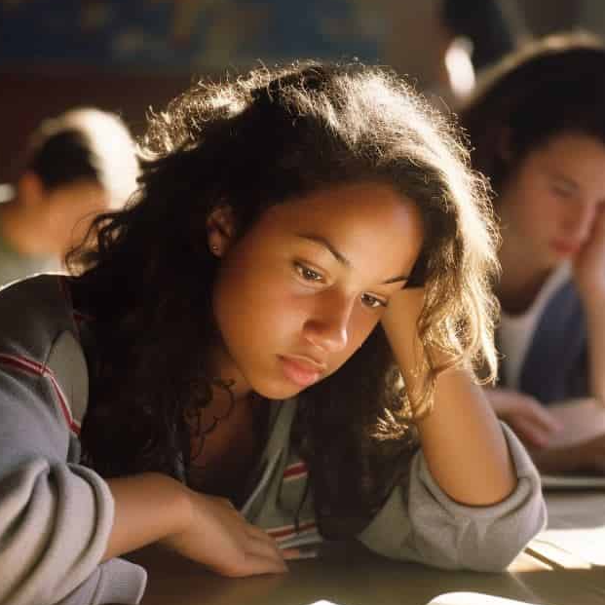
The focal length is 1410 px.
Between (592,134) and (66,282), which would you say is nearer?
(66,282)

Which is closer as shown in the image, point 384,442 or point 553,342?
point 384,442

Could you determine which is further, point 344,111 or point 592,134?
point 592,134

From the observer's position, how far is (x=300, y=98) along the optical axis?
51.4 inches

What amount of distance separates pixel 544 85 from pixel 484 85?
0.13 metres

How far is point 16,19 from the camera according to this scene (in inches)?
185

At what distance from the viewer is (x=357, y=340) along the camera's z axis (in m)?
1.26

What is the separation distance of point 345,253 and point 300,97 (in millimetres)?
176

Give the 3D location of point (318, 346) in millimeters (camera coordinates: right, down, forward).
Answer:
(13, 37, 1202)

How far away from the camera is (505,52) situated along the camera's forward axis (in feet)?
12.8

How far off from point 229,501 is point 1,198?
213cm

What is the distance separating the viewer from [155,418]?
1.27 meters

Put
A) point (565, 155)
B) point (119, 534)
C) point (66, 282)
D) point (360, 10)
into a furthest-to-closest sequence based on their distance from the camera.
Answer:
point (360, 10) → point (565, 155) → point (66, 282) → point (119, 534)

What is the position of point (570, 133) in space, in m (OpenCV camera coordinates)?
(0.40, -0.25, 2.14)

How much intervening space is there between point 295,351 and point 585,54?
3.97ft

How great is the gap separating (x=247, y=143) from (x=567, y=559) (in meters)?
0.49

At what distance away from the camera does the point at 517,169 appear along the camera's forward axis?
217 cm

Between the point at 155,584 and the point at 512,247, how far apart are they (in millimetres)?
1227

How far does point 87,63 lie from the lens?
4783 millimetres

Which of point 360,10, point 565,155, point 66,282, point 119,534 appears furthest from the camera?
point 360,10

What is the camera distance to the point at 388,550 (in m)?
1.31

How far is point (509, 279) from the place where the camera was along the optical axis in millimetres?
2286

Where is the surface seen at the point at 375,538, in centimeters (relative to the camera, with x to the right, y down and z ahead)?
(7, 22, 132)
